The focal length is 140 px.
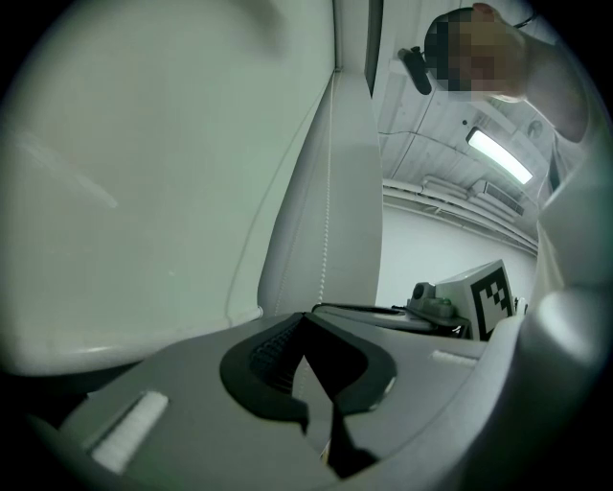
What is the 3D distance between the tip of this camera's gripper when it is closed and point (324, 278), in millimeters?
155

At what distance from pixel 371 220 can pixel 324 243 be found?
11.0 cm

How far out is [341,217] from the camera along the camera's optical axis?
29.4cm

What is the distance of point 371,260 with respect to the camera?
0.258 metres

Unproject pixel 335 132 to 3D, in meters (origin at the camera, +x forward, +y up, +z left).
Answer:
(0.380, 0.346, -0.097)

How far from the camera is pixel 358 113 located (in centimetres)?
40.3

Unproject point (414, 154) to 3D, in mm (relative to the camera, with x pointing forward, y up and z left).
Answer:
(1402, 1131, -1391)

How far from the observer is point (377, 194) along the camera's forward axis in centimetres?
29.8

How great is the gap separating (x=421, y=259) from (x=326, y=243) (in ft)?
7.541

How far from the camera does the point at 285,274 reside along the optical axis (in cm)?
27.5

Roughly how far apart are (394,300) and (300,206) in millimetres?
2046

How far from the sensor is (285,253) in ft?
0.944

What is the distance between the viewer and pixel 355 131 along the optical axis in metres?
0.372

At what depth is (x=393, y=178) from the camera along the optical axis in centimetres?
191.3

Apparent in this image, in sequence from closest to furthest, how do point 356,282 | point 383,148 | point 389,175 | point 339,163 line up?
point 356,282, point 339,163, point 383,148, point 389,175

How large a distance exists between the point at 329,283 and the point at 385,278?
190.4cm

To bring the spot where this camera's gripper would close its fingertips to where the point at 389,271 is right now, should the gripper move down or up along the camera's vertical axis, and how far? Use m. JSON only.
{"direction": "down", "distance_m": 0.334}

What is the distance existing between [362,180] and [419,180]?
2276 millimetres

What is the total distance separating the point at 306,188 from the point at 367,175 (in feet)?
0.508

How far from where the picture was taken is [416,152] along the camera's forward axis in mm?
1368

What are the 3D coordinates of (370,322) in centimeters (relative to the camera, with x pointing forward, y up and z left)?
(10.1, -6.3, -5.2)

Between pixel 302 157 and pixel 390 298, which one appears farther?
pixel 390 298

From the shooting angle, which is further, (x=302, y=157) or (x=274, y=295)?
(x=302, y=157)

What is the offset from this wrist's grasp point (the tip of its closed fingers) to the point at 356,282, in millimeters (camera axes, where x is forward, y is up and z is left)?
(140, -17, -87)

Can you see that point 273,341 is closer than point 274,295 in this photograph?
Yes

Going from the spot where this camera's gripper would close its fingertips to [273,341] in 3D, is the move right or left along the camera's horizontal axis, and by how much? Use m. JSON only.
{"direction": "left", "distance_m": 0.025}

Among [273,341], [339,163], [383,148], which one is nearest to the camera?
[273,341]
